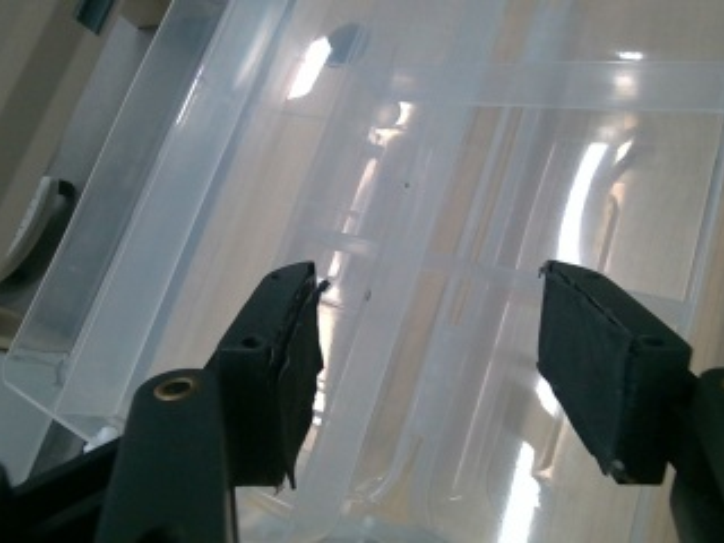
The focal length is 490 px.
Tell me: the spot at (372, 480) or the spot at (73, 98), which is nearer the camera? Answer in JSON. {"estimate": "spot at (372, 480)"}
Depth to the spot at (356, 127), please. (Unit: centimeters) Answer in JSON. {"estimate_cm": 41.8}
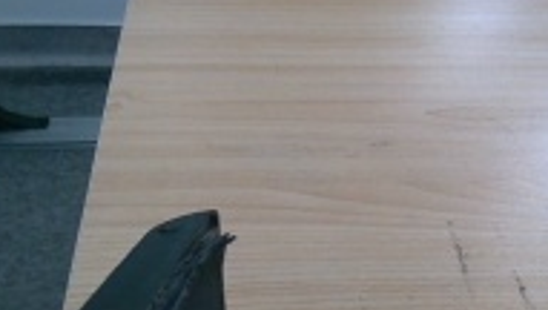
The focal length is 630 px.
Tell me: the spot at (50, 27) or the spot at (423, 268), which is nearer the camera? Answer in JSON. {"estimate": "spot at (423, 268)"}
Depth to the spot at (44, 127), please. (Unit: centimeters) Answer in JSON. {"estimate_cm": 129.3}
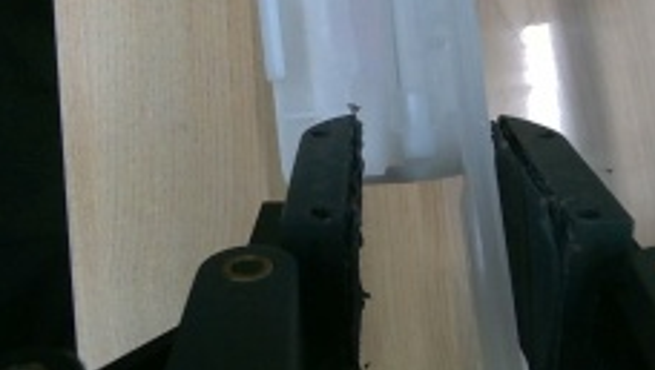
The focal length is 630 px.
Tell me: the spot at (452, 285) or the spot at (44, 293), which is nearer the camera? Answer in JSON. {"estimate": "spot at (452, 285)"}
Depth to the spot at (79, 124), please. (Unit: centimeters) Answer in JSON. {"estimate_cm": 18.7}
